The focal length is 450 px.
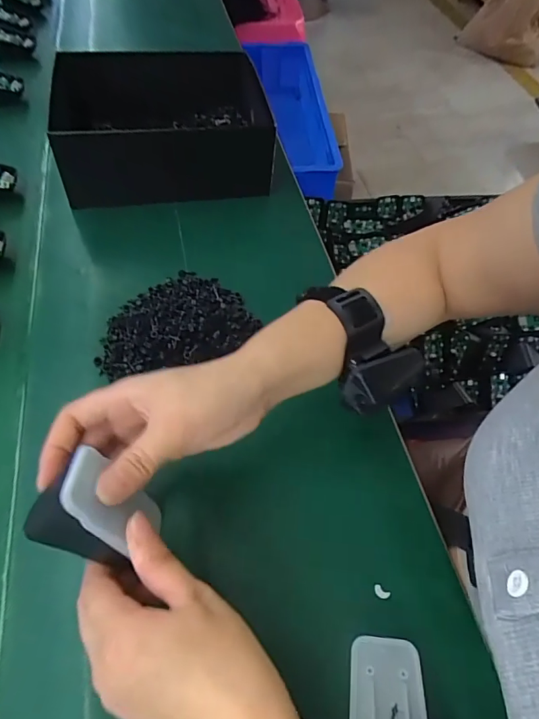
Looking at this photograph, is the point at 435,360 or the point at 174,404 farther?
the point at 435,360

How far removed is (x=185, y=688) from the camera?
0.196 metres

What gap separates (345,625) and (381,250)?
0.914ft

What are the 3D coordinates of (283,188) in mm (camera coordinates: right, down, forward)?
(16, -205, 542)

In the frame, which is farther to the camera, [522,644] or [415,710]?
[415,710]

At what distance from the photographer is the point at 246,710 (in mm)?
193

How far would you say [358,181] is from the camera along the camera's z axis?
1.661 m

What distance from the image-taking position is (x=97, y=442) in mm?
280

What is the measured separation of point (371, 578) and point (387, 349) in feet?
0.573

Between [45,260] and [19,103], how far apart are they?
0.295 m

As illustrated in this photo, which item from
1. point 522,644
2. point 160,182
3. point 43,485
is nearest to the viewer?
point 522,644

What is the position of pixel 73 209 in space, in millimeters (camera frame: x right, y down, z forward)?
(-212, -162, 489)

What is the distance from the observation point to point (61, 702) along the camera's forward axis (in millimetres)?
297

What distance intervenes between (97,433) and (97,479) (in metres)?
0.046

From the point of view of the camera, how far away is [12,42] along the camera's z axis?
25.13 inches

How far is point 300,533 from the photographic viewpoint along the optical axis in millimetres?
362

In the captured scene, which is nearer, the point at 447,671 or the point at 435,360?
the point at 447,671

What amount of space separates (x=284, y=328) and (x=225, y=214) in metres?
0.280

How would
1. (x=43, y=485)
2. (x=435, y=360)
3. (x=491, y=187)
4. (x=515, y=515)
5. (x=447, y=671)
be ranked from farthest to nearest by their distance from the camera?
1. (x=491, y=187)
2. (x=435, y=360)
3. (x=447, y=671)
4. (x=43, y=485)
5. (x=515, y=515)

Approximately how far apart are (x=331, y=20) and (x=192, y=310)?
2432 millimetres

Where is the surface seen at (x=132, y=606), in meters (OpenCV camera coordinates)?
(-0.066, 0.119, 0.218)

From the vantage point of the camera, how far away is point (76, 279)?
0.448 meters

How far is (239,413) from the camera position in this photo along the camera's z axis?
27.3 cm
